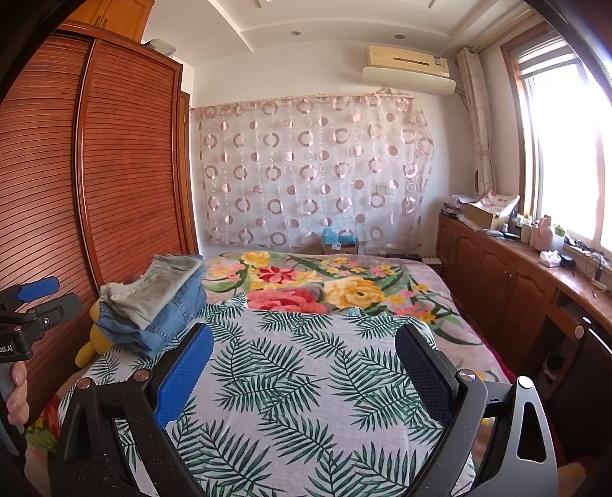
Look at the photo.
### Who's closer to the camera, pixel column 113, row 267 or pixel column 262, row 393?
pixel column 262, row 393

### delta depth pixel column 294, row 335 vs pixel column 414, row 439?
9.1 inches

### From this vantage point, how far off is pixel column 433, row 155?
70.1 inches

